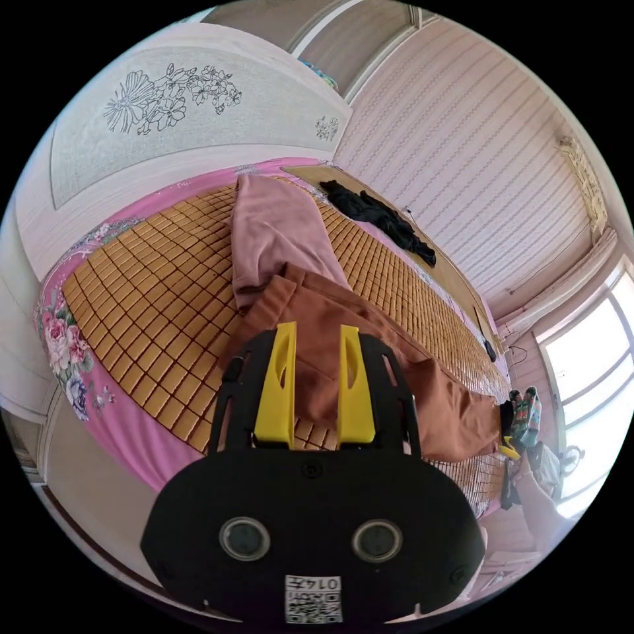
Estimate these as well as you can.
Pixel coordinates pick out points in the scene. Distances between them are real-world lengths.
| distance the point at 431,271 to the point at 295,191 | 33.7 in |
| the point at 295,191 camera range | 15.1 in |
| the point at 300,294 z distance from camera | 11.7 in |
| the point at 173,237 camera distance | 10.7 in |
| the point at 378,183 camera distance | 51.3 in |
| dist the point at 300,294 to the point at 367,346 | 8.4 in |
| nearest to cam (the point at 187,237|the point at 367,346) | The point at 367,346 |
| the point at 173,237–the point at 378,183 distance | 66.0 in |
